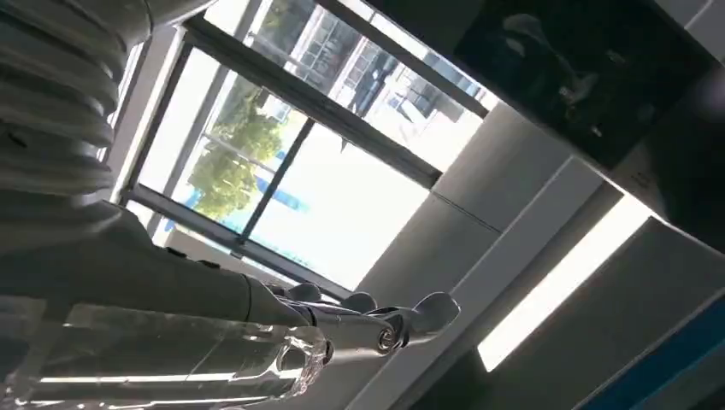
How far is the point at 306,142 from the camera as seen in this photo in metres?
2.462

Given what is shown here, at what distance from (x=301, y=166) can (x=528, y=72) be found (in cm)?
224.6

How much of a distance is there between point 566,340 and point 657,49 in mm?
2238

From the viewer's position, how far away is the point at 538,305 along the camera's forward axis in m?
1.651

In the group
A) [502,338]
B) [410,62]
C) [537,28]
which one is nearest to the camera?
[537,28]

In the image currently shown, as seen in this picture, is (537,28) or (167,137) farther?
(167,137)

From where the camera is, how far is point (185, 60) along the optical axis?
2.151 m

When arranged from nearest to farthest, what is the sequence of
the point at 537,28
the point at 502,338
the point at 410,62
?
the point at 537,28 < the point at 502,338 < the point at 410,62

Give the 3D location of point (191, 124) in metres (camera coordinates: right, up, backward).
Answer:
(-1.114, 0.540, -2.385)

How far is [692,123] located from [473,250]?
6.757ft

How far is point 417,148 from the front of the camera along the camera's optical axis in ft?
8.512

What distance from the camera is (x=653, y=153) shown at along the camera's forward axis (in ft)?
1.276

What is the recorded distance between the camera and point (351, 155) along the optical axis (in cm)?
250.5

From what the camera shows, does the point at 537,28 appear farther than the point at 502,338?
No

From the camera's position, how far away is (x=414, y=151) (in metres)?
2.595

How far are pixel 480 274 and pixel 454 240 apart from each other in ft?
0.873

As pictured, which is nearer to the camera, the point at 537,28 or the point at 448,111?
the point at 537,28

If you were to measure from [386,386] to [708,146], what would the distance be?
301.2 cm

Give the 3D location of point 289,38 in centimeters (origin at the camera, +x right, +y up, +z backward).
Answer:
(-46.8, 107.3, -233.9)

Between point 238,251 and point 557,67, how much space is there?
2.460 metres

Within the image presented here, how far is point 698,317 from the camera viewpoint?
1.211m

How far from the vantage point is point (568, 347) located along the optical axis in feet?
7.018

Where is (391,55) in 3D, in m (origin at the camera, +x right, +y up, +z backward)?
(0.191, 1.009, -2.438)
